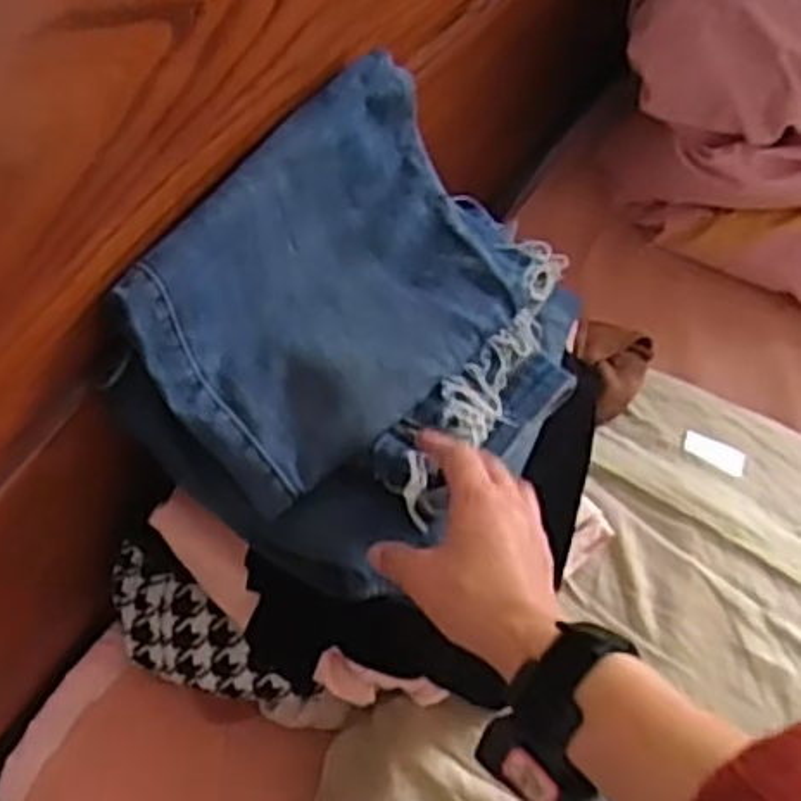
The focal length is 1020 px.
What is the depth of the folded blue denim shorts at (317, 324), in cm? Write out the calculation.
Edges: (182, 490), (483, 206)
Actual span ≈ 27.3 cm
Span in the image = √((483 − 182)² + (490 − 206)²) = 414 px
Depth = focal length × actual span ÷ span in the image = 1020 × 27.3 ÷ 414 = 67.3 cm
